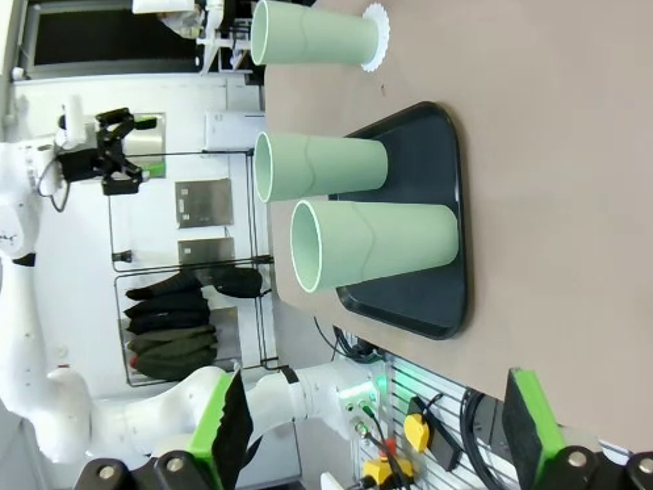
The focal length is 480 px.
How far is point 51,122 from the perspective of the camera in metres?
3.623

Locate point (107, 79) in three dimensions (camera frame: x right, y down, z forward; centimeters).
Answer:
(-199.6, -147.9, 379.0)

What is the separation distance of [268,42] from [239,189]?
3.817 m

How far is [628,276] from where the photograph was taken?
0.292m

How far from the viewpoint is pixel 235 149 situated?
4.191 m

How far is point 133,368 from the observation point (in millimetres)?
3918

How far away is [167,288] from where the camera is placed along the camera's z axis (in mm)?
3757

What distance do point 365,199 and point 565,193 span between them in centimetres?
35.0

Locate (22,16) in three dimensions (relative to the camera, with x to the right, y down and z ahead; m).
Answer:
(-2.896, -2.126, 3.440)

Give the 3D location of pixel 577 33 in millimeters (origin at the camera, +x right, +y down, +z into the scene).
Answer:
(193, -167, 309)

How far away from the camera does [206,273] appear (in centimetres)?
402.3

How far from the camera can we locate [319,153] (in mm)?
556

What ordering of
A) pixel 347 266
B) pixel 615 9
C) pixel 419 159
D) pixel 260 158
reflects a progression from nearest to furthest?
1. pixel 615 9
2. pixel 347 266
3. pixel 419 159
4. pixel 260 158

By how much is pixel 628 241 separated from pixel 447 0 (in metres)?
0.321

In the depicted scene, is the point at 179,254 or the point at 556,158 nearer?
the point at 556,158

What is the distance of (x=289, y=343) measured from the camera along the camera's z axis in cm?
406.0

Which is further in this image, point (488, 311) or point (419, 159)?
point (419, 159)

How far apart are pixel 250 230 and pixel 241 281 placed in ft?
1.725

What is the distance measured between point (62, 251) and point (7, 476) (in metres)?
1.967

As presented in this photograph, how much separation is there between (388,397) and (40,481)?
13.917 ft

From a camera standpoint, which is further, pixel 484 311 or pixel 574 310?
pixel 484 311

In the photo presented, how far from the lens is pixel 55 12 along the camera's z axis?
3613 mm

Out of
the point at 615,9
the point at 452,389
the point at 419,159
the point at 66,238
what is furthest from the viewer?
the point at 66,238
